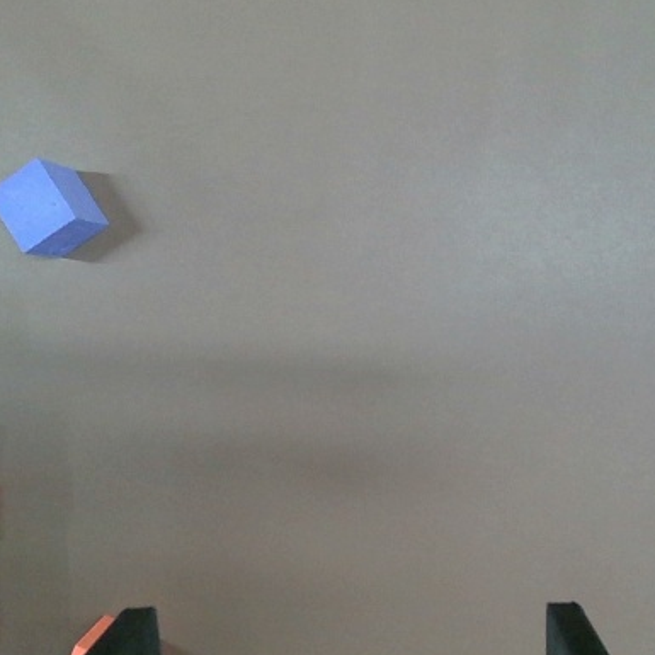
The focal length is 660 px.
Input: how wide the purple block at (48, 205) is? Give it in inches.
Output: around 3.2 in
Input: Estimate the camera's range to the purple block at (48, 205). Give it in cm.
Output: around 57.0 cm
